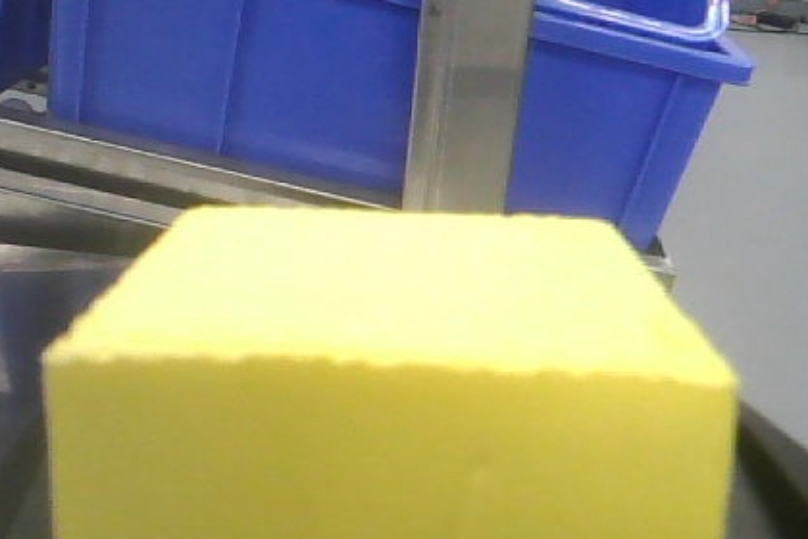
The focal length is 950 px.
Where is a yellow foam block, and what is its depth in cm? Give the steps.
Location: (372, 453)
Opposite edges: (50, 451), (730, 451)
Span in the image = 730 − 50 = 680 px
True span ≈ 5.3 cm
Depth = focal length × true span ÷ span in the image = 950 × 5.3 ÷ 680 = 7.4 cm
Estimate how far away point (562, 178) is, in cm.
66.0
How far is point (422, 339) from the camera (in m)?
0.07
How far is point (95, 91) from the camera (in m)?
0.66
